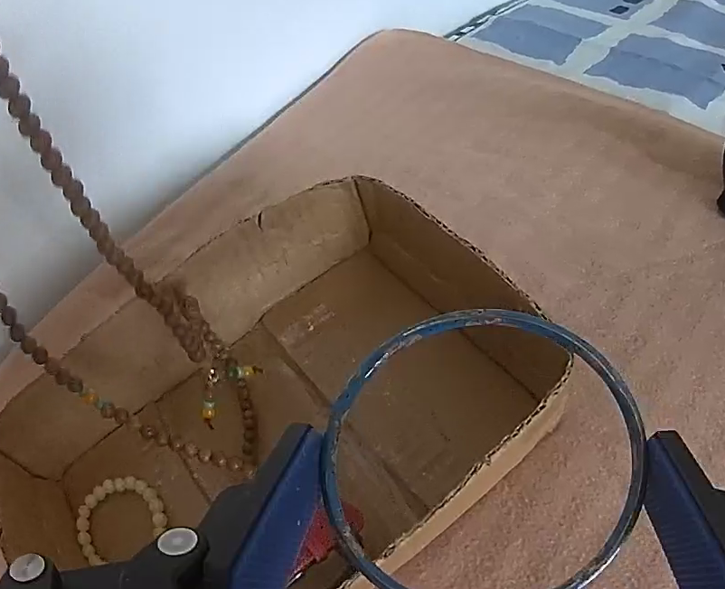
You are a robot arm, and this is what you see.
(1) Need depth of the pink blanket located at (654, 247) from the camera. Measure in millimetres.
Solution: ~305 millimetres.
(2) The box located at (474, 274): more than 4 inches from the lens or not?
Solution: Yes.
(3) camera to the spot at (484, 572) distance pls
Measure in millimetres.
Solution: ~218 millimetres.
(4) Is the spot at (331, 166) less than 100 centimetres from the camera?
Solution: Yes.
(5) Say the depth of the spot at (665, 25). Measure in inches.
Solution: ~19.9 inches.
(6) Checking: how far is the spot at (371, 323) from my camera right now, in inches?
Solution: ~12.0 inches.
